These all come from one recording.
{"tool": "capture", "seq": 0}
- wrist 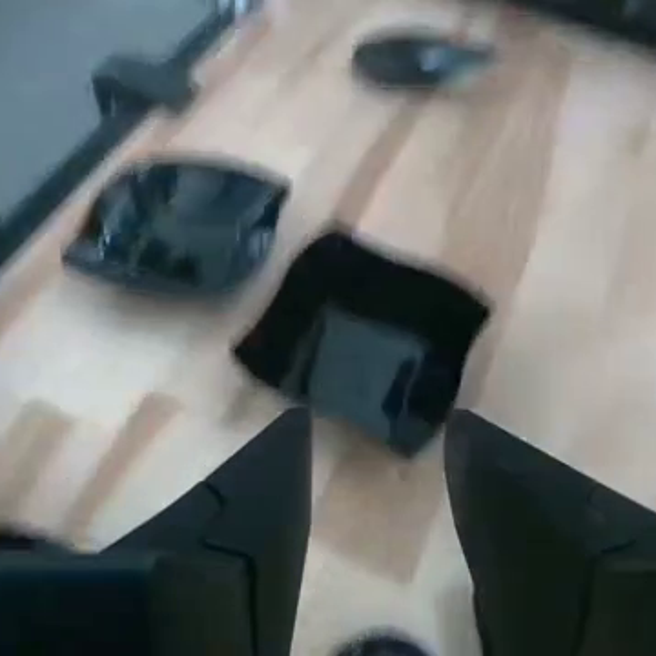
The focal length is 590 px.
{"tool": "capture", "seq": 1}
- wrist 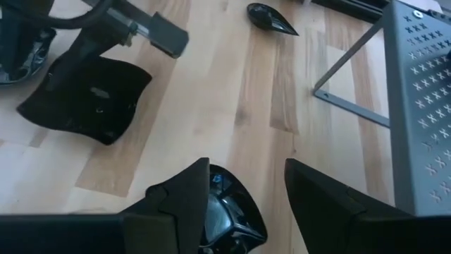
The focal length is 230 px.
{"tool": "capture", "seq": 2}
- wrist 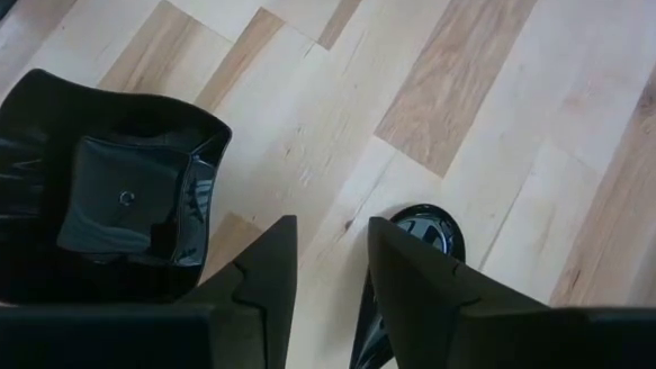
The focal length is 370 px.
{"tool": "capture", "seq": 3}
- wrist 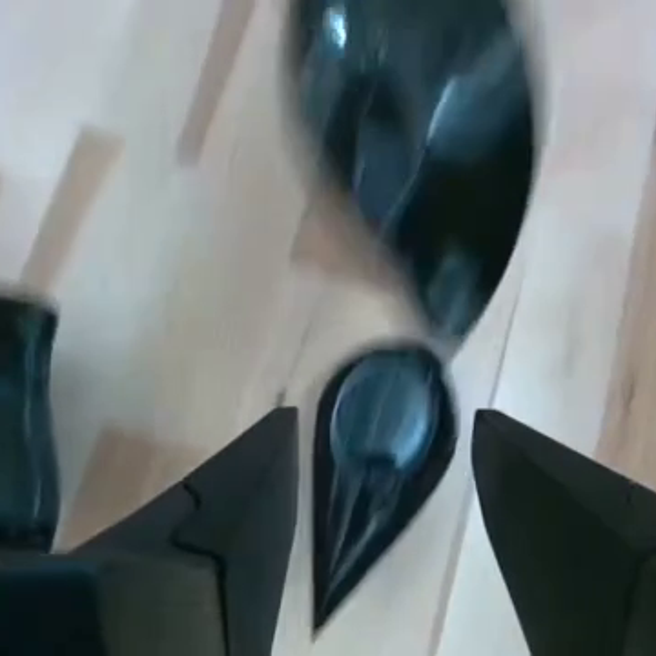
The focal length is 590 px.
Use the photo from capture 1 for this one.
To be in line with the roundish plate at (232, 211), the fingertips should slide 0.6 centimeters to the left.
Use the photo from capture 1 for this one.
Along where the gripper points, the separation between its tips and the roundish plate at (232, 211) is 6.8 centimeters.
